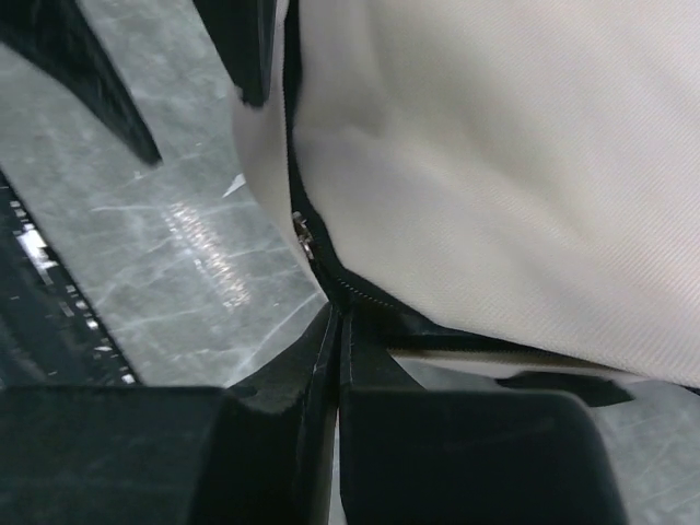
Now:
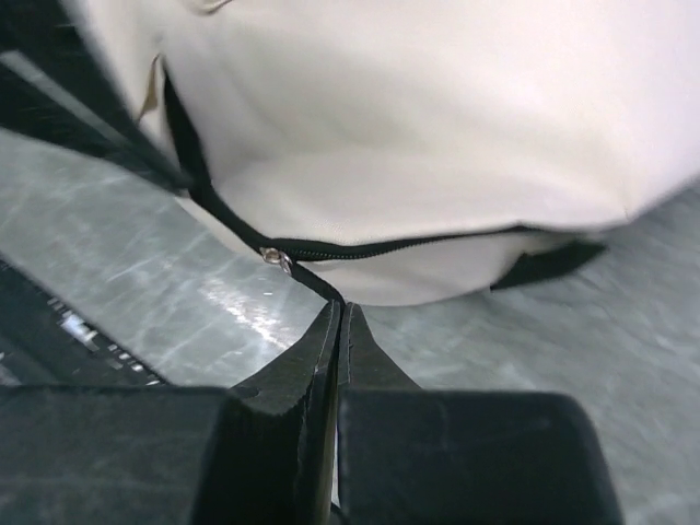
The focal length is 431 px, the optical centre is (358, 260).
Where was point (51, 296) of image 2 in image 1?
[16, 198]
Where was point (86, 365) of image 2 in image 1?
[31, 296]
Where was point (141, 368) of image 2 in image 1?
[96, 326]
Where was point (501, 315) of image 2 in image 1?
hidden
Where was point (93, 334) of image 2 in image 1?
[52, 264]
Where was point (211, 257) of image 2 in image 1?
[227, 236]
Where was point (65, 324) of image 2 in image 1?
[21, 238]
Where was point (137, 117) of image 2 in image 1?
moved
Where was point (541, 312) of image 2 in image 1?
hidden
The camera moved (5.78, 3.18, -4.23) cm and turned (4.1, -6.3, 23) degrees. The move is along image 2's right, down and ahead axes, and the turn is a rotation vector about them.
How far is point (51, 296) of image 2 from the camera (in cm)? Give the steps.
In image 1: (16, 198)
Lens distortion: small
Corrected for the turn = (16, 198) rotated by (-4.1, 6.3, -23) degrees = (94, 351)
Disparity in y = 351 − 296 = 55 px
Pixels from centre = 351 − 260 = 91 px
Depth = (focal length × move down − pixels from centre × move ahead) / disparity = (431 × 3.18 − 91 × (-4.23)) / 55 = (1370.58 − (-384.93)) / 55 = 1755.51 / 55 = 31.9 cm
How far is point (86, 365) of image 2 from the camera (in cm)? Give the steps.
In image 1: (31, 296)
Lens distortion: small
Corrected for the turn = (31, 296) rotated by (-4.1, 6.3, -23) degrees = (137, 433)
Disparity in y = 433 − 365 = 68 px
Pixels from centre = 433 − 260 = 173 px
Depth = (focal length × move down − pixels from centre × move ahead) / disparity = (431 × 3.18 − 173 × (-4.23)) / 68 = (1370.58 − (-731.79)) / 68 = 2102.37 / 68 = 30.9 cm
